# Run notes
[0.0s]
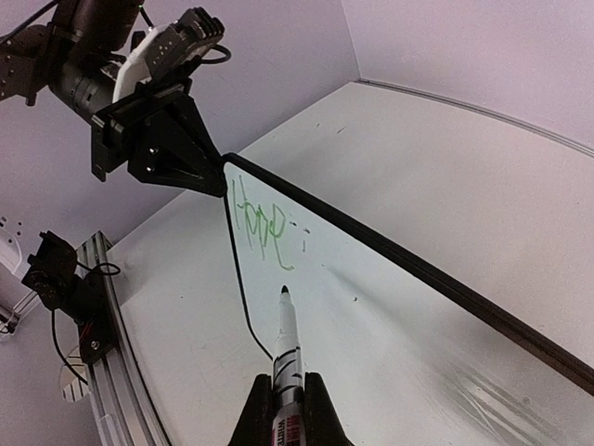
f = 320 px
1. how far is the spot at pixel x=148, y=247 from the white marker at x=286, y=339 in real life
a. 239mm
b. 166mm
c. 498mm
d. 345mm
c
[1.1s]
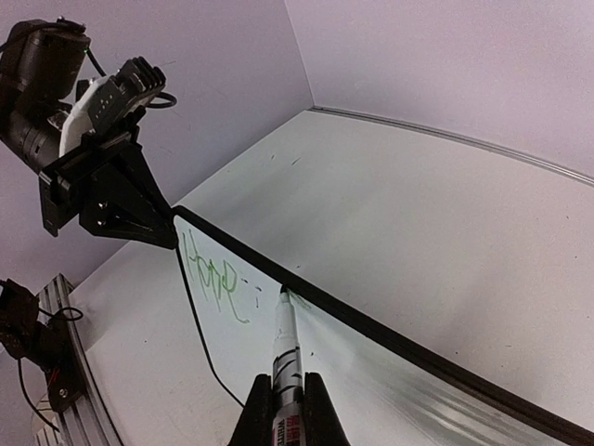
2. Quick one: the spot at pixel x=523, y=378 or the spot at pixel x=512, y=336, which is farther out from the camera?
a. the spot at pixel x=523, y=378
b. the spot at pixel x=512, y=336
b
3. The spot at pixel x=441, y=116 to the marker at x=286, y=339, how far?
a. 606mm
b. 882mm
a
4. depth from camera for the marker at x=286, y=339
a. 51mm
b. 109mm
b
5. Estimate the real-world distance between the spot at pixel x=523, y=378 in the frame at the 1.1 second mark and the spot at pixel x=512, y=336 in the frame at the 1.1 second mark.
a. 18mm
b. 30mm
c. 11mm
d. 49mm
d
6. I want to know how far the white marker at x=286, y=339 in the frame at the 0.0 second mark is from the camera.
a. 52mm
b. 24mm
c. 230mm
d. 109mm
d
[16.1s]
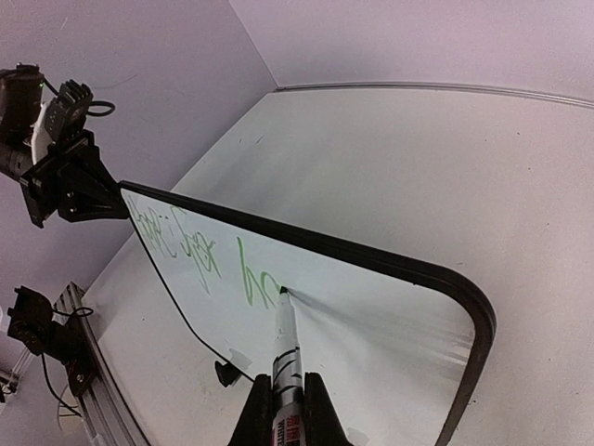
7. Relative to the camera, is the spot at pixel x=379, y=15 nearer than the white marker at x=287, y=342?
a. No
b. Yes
a
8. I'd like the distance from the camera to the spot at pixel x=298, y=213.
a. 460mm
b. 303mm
a
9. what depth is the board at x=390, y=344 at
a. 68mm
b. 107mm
b
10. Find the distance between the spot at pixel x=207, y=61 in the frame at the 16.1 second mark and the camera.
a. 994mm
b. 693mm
b
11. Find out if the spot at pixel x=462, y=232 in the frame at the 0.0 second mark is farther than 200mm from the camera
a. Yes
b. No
a
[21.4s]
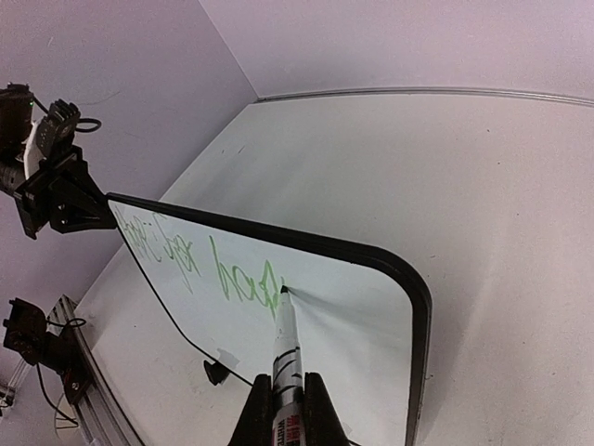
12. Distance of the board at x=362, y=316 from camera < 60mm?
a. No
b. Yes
a
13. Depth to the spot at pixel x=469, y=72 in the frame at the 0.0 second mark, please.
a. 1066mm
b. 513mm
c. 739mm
b
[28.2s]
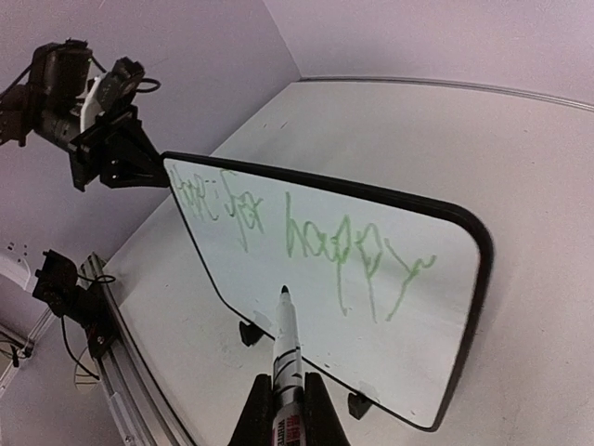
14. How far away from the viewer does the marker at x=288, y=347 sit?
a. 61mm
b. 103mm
b
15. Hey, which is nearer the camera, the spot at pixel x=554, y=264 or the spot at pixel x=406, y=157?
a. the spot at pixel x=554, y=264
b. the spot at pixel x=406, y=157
a
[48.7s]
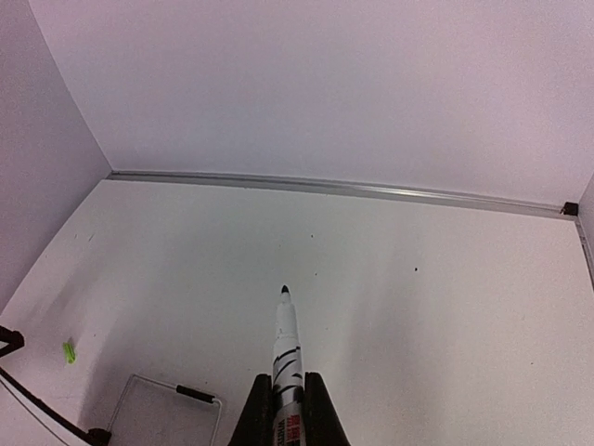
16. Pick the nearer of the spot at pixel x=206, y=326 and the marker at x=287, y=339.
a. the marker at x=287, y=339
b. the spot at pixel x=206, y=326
a
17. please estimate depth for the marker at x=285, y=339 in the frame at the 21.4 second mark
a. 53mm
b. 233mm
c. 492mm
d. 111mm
d
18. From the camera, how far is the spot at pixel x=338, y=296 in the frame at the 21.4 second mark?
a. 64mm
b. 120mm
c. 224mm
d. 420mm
b
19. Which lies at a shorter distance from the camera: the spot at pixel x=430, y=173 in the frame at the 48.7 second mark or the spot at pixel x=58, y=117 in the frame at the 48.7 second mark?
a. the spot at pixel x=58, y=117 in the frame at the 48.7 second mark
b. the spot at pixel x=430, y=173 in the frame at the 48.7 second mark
b
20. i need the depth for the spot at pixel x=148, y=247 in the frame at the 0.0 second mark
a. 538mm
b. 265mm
a
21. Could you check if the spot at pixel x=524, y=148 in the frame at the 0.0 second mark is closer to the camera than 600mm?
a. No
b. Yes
b
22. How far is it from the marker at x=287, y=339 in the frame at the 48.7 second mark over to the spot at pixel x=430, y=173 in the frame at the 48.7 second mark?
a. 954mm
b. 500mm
b
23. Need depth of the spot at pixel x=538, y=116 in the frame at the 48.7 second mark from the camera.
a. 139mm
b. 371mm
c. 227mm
b
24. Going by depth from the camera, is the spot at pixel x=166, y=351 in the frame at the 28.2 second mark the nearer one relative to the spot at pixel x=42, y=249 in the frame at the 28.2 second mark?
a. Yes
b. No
a
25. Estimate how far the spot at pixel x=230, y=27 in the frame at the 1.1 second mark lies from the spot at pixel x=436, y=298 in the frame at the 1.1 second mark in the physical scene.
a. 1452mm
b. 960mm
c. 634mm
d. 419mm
c
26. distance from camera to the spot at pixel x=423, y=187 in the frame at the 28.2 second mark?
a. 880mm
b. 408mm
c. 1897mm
b
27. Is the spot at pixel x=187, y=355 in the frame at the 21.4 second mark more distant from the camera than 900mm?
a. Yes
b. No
b
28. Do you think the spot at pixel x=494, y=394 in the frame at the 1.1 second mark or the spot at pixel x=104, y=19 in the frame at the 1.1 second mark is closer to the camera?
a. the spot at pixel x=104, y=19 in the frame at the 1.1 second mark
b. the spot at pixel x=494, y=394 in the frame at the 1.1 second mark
b
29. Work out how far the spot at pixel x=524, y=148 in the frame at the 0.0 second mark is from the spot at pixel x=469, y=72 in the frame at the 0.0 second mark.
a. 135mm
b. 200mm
b
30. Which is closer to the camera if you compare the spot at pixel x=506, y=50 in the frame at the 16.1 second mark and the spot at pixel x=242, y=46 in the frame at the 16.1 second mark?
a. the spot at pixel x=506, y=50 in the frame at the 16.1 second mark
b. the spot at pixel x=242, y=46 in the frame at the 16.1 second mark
a
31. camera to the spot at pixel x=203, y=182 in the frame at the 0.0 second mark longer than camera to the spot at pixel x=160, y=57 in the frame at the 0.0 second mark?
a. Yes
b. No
a
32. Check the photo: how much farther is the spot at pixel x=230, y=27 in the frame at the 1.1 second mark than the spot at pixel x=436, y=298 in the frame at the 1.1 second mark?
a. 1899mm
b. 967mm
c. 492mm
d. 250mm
d
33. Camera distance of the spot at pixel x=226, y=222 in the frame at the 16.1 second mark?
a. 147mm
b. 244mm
a
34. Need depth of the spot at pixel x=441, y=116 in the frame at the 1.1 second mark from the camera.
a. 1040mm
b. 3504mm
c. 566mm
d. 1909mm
c
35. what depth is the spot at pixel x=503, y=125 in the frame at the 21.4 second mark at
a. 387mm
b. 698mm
a
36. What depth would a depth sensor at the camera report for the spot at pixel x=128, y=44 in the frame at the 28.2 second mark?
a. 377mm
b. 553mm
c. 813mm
b
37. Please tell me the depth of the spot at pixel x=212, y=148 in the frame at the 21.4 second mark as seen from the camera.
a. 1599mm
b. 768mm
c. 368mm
b
